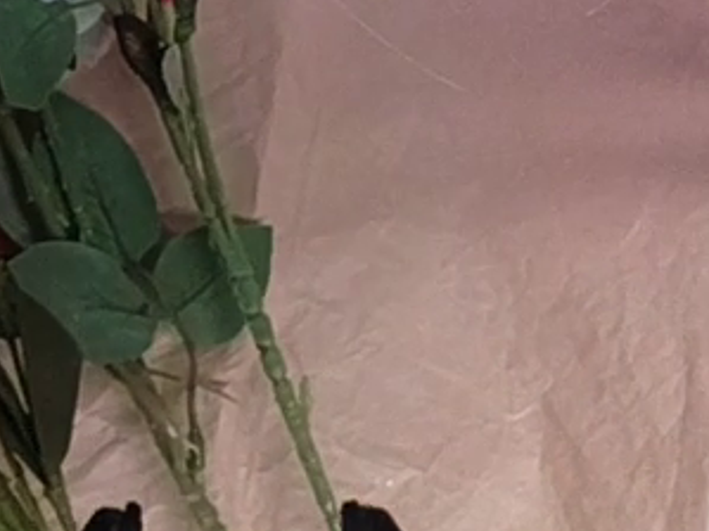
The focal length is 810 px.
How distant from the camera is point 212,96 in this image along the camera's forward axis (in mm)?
240

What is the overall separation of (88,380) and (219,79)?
0.100 meters

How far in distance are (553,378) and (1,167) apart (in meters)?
0.172

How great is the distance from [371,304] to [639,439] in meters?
0.093

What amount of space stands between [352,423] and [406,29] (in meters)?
0.130

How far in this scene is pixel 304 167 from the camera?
246 millimetres

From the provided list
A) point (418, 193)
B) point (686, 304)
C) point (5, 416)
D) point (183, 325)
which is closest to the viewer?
point (5, 416)

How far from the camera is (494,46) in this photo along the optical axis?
0.851 feet

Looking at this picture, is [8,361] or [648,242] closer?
[8,361]

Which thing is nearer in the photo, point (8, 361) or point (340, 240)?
point (8, 361)

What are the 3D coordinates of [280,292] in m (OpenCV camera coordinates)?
(-0.021, 0.008, 0.235)

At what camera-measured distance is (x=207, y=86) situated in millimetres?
241

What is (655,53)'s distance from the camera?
24.4cm

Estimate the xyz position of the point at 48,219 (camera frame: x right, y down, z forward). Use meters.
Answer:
(-0.077, -0.011, 0.194)

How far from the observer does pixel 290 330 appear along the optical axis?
0.233 metres

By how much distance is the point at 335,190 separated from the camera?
24.8 centimetres

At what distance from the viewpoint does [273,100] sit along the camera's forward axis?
0.246m

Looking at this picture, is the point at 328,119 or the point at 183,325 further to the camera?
the point at 328,119

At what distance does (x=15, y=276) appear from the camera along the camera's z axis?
170mm

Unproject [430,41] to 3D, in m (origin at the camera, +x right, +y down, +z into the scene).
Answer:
(0.026, -0.075, 0.265)

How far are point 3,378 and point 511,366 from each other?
150mm

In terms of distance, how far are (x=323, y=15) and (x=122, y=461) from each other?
15.4 cm

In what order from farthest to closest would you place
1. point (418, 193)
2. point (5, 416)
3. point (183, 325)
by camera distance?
point (418, 193) → point (183, 325) → point (5, 416)
